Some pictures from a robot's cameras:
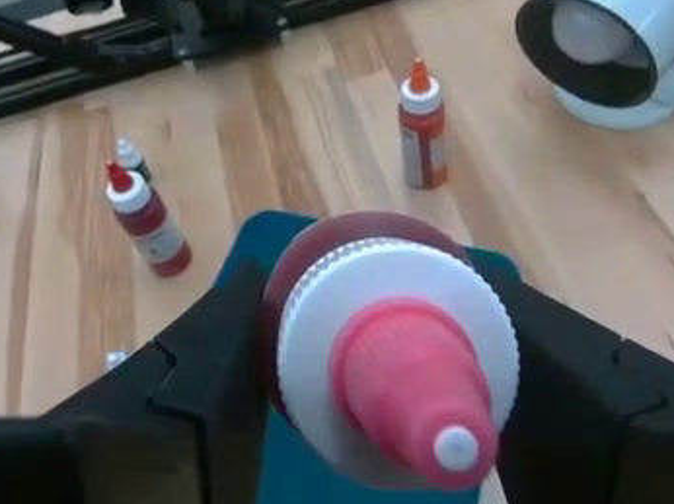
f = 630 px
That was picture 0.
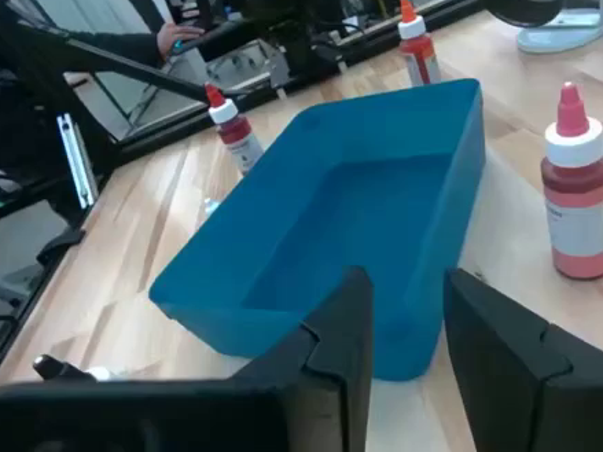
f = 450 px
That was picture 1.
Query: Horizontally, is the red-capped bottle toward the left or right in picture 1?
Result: right
